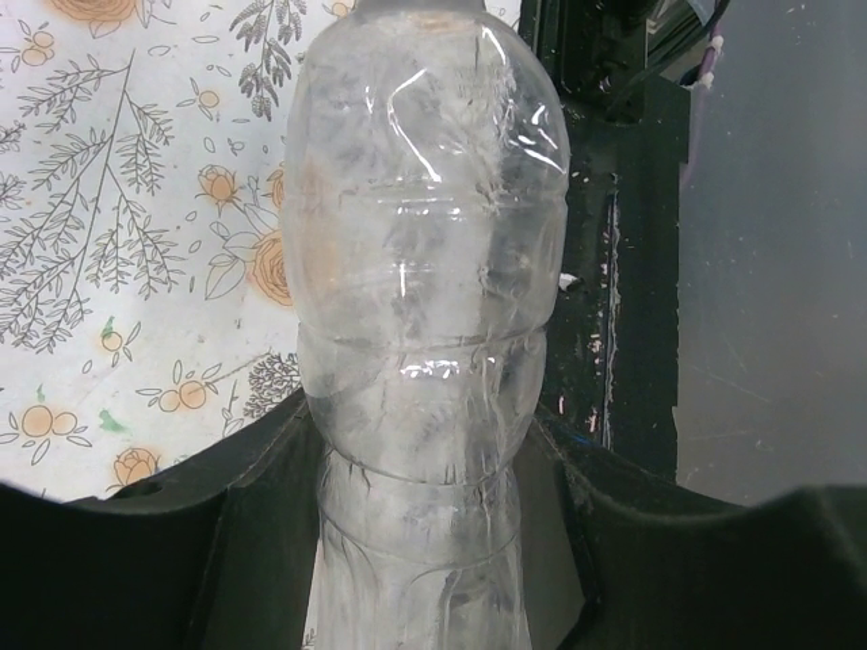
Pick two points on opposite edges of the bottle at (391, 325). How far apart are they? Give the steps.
Real size ≈ 4.8 cm
Edges: (300, 325), (543, 325)
Size in pixels = 543 - 300 = 243 px
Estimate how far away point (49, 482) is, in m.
0.22
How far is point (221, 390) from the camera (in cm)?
24.7
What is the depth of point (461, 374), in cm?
9.6
